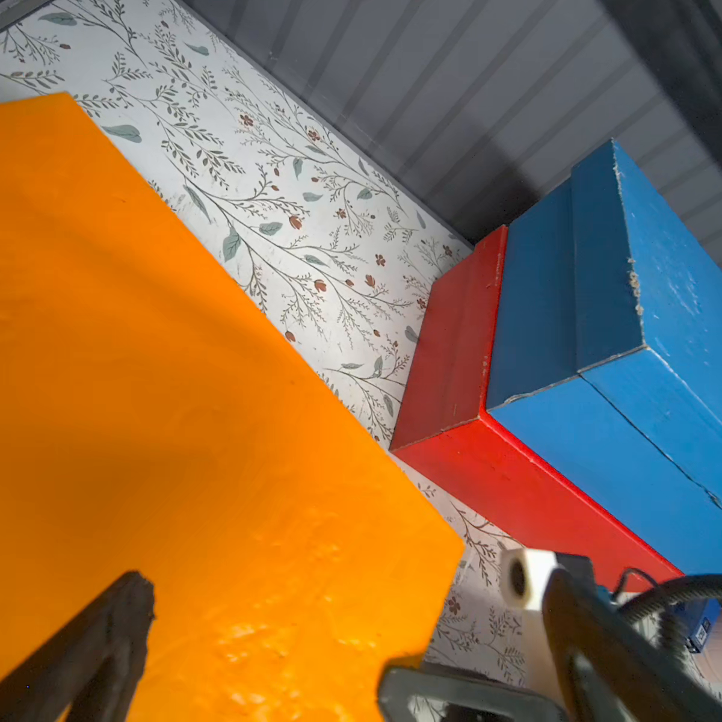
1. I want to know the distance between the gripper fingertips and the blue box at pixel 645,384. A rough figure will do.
Approximately 0.24 m
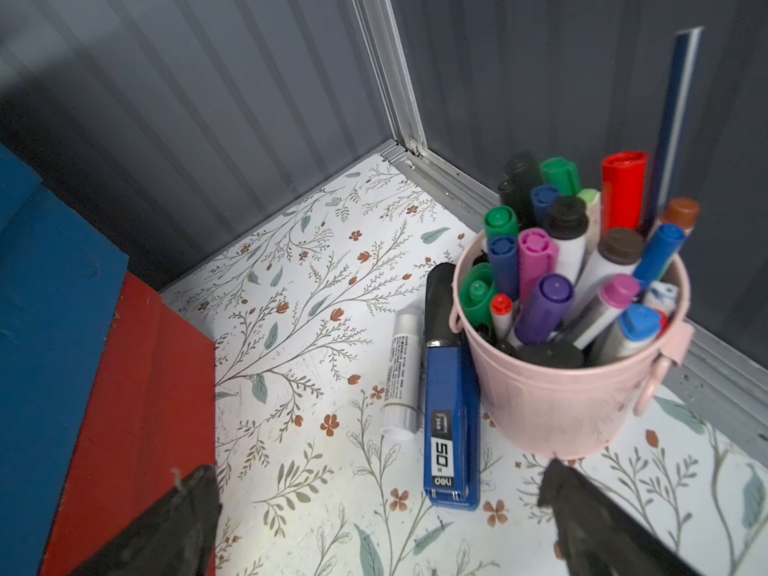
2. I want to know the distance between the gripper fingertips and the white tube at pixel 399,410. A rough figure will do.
Approximately 0.15 m
